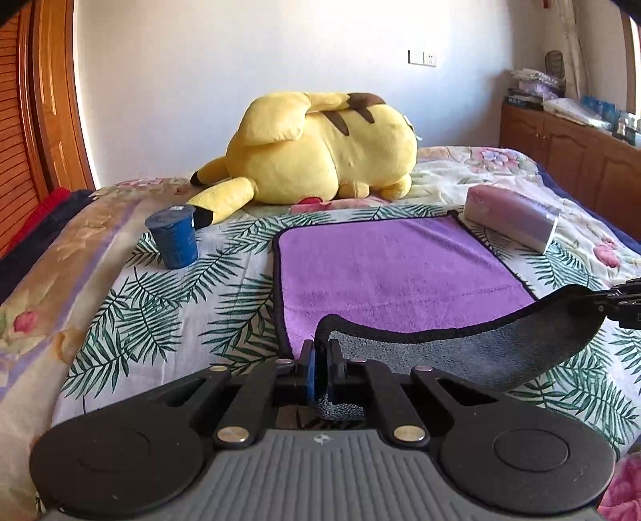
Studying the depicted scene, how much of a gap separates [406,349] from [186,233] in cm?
28.7

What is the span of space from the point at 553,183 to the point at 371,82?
105.0 cm

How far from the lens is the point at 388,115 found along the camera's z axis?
0.53m

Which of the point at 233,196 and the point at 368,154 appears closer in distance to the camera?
the point at 233,196

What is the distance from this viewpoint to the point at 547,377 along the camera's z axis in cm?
19.5

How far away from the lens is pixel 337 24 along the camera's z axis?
109.6 centimetres

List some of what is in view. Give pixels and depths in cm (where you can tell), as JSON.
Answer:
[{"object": "palm-leaf bedspread", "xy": [160, 304], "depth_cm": 29.4}, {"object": "towel", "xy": [393, 273], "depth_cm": 32.3}, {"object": "blue cup", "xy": [174, 237], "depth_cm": 32.6}, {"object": "wooden cabinet", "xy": [580, 168]}, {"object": "yellow plush toy", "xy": [320, 152], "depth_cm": 51.3}]

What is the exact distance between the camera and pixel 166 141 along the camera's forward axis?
1313mm

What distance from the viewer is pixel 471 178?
0.69m

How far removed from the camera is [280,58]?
3.857ft

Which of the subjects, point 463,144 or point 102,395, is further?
point 463,144

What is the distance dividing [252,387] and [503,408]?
2.78 inches

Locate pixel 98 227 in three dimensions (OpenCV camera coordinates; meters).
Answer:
(-0.439, -0.098, 0.454)

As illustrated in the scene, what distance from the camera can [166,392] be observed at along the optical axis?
0.07 metres

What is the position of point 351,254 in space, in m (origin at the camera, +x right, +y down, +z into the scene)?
(0.033, -0.028, 0.358)

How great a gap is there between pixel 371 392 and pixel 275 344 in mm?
172

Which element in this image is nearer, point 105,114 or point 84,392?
point 84,392

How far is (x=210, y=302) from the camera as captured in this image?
0.975ft
